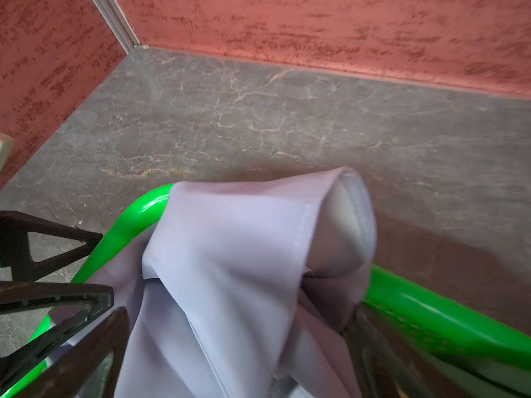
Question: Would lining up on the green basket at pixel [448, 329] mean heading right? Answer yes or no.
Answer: yes

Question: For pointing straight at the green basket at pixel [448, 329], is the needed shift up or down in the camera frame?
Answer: down

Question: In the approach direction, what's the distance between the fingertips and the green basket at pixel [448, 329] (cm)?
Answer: roughly 2.3 centimeters

